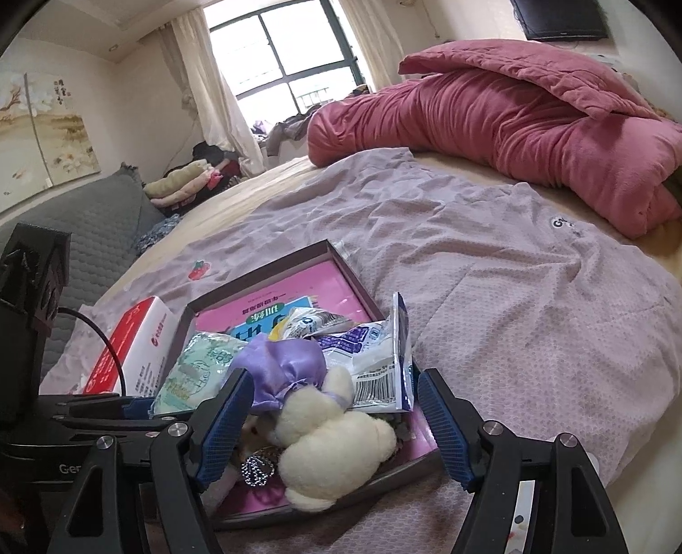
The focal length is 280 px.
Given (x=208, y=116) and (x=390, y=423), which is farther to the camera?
(x=208, y=116)

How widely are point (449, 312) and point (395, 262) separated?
112mm

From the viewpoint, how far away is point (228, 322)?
33.4cm

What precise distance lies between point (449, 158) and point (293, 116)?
2.596 meters

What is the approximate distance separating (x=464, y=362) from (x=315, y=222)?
361mm

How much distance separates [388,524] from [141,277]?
0.837m

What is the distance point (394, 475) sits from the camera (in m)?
0.113

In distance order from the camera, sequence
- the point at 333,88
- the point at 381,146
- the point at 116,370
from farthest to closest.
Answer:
the point at 333,88, the point at 381,146, the point at 116,370

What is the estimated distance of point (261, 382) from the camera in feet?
0.434

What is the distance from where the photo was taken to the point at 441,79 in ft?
1.843

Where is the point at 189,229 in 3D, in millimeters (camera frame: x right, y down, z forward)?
(-663, -219, 1085)

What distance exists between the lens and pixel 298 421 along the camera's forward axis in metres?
0.121

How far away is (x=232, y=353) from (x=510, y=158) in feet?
1.697

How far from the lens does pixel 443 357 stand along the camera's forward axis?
18.8 centimetres

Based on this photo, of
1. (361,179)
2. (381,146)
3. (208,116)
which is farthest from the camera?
(208,116)

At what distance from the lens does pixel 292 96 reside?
3032 millimetres

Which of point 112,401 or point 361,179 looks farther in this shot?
point 361,179

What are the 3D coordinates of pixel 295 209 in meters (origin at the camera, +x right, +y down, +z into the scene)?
(-0.107, -0.162, 0.645)

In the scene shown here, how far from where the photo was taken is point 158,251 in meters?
1.010

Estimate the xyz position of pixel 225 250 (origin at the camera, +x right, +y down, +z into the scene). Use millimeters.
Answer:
(-254, -61, 574)

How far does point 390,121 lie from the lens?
0.795 meters

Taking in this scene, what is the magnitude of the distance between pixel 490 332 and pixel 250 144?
9.025 ft

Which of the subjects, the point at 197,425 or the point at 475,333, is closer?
the point at 197,425
